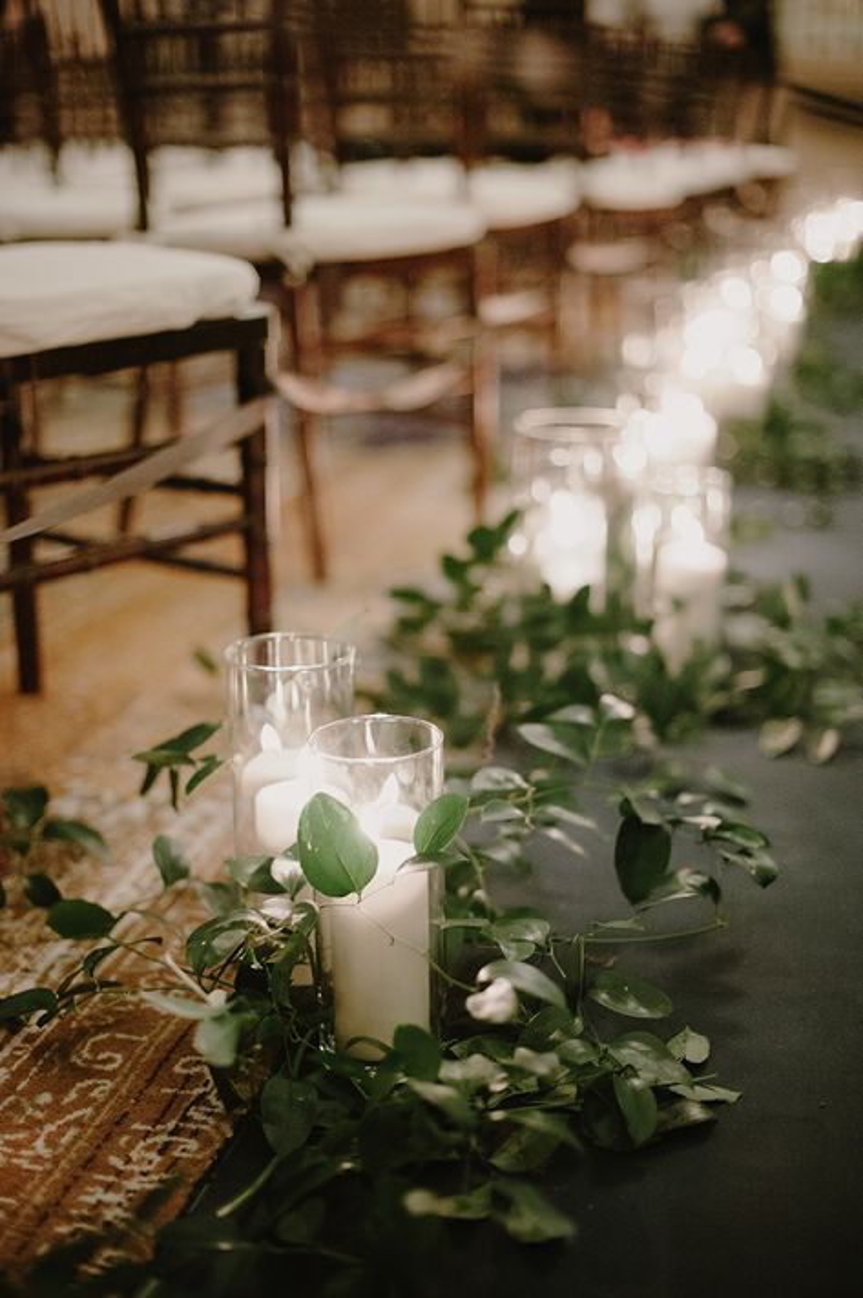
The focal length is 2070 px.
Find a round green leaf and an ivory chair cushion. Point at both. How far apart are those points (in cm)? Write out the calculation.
Round green leaf: at (334, 848), depth ≈ 143.1 cm
Ivory chair cushion: at (329, 230), depth ≈ 260.8 cm
Difference in the image plane ≈ 66.8 cm
Depth difference = 260.8 - 143.1 = 117.7 cm
Distance = √(difference in the image plane² + depth difference²) = √(66.8² + 117.7²) = 135.3 cm
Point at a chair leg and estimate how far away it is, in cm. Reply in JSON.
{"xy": [305, 422], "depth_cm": 275.7}
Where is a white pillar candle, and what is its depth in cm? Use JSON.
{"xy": [380, 952], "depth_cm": 147.1}
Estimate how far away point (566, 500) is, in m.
2.359
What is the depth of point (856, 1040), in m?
1.555
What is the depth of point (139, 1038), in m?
1.598
